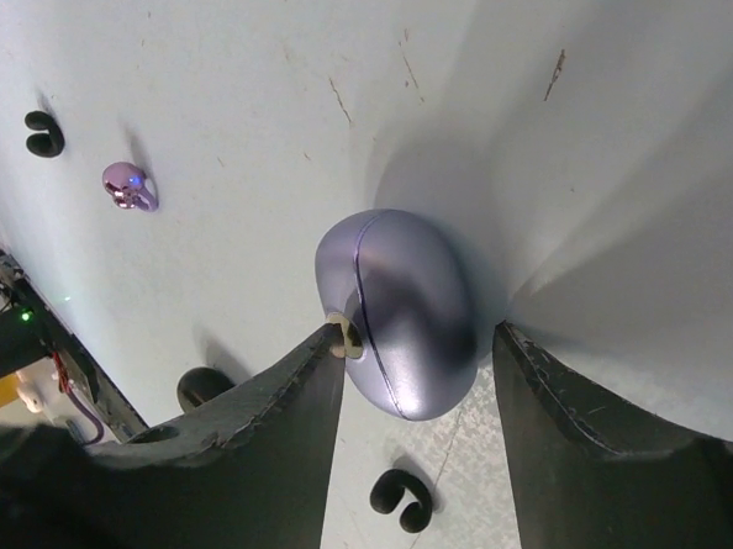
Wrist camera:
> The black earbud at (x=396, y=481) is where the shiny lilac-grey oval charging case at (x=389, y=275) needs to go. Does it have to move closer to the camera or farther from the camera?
farther
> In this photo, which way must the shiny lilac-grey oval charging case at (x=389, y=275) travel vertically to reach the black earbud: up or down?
down
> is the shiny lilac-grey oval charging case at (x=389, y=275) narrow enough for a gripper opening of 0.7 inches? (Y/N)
N
